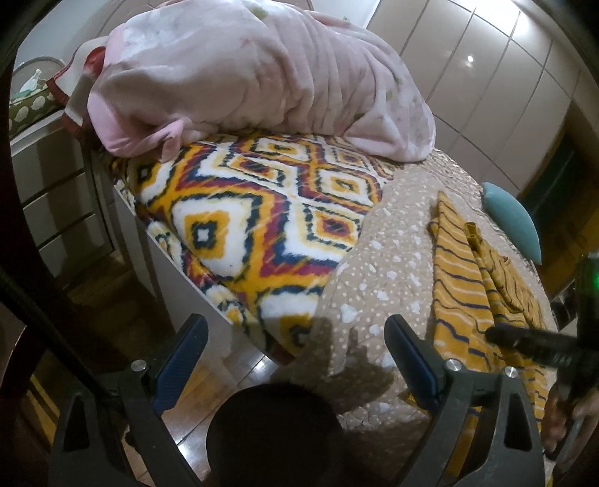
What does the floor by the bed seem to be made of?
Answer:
It seems to be made of shiny brown tiles.
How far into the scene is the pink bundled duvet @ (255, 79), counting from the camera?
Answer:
approximately 24.0 cm
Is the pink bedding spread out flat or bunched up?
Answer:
Bunched up
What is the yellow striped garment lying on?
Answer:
It is lying on the beige spotted bed cover.
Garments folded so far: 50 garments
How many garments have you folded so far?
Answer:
50 garments
